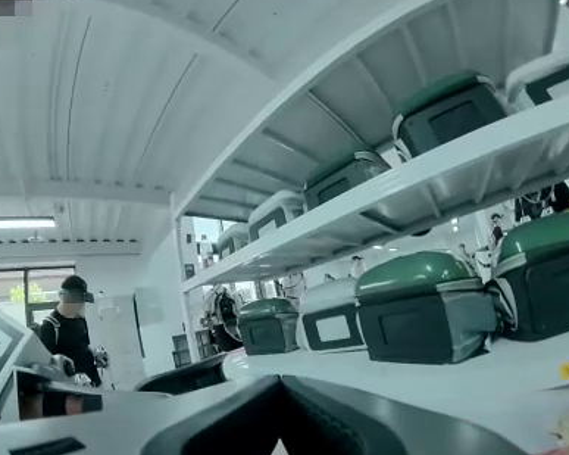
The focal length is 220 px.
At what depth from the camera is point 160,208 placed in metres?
2.698

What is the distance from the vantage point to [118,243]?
354.0cm

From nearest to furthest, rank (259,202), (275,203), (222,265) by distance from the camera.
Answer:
(222,265)
(275,203)
(259,202)

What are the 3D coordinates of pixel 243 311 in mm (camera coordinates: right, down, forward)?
(-192, 382, 960)

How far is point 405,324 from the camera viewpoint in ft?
1.440

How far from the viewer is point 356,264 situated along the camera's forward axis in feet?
15.058

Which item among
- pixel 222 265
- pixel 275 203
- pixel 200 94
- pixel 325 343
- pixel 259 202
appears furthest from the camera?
pixel 200 94

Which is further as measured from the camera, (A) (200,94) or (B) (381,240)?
(A) (200,94)

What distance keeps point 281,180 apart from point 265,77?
0.830m

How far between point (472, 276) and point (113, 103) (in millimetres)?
2254

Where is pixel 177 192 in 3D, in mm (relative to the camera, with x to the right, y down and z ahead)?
(-1343, -475, 2679)

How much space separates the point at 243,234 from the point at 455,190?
863 mm

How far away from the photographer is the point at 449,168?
352 millimetres

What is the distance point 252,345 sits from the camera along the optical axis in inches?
35.31

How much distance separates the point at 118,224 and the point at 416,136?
3907 millimetres

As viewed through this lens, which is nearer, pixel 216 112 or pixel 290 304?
pixel 290 304

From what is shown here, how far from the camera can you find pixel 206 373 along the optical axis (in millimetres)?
451

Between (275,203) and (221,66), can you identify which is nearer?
(275,203)

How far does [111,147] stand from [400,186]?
7.810 ft

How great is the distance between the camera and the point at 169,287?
394.0 cm

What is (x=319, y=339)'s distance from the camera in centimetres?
70.4

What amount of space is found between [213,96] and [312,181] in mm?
1442

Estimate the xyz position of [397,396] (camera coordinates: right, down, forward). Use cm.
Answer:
(23.6, 33.6, 34.0)
